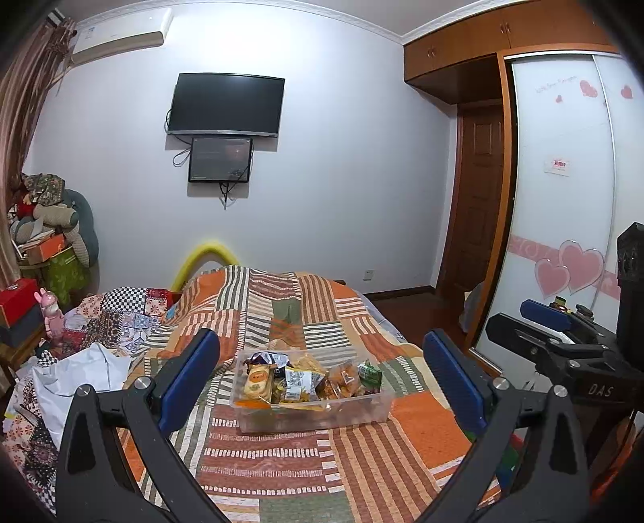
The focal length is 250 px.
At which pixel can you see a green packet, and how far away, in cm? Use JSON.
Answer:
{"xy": [370, 371], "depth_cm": 38.0}

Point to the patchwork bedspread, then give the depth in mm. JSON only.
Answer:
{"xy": [362, 454], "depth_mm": 278}

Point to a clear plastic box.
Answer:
(362, 410)

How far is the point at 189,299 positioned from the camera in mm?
820

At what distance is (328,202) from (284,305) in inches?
44.63

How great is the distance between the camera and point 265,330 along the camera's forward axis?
0.69 meters

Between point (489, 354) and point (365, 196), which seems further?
point (365, 196)

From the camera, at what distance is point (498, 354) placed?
44.57 inches

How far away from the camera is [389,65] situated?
1.59m

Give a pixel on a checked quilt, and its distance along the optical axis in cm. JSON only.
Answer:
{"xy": [133, 305], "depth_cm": 82.3}

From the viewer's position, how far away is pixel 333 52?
4.603 feet

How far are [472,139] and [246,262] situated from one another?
89.12 inches

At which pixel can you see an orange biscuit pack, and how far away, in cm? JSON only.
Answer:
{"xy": [257, 380], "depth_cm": 33.9}

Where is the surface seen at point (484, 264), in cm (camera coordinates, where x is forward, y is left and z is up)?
(182.2, -140.2, -3.9)

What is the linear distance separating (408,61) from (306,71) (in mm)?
980

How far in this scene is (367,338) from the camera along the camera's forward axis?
0.69 m

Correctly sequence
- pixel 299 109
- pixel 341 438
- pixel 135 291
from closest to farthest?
1. pixel 341 438
2. pixel 135 291
3. pixel 299 109

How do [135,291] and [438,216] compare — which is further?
[438,216]

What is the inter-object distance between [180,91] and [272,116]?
0.65 m

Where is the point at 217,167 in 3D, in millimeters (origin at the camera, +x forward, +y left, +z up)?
(1343, 646, 564)

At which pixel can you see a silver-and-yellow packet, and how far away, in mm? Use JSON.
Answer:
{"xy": [300, 380], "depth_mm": 340}

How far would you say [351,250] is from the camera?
1.98 metres

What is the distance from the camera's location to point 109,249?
1.23 m
